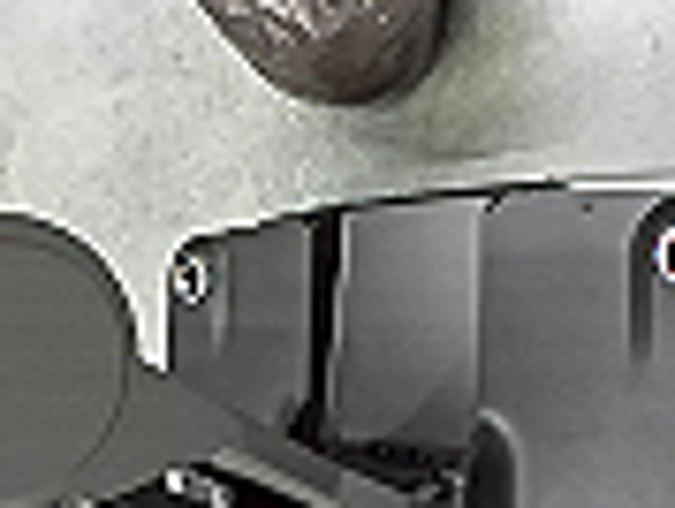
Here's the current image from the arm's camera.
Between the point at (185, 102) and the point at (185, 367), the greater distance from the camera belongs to the point at (185, 102).
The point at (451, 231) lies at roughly 26 inches from the camera.
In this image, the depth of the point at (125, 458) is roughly 13 inches.
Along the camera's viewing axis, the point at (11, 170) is 62 inches out.
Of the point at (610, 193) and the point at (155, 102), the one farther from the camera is the point at (155, 102).
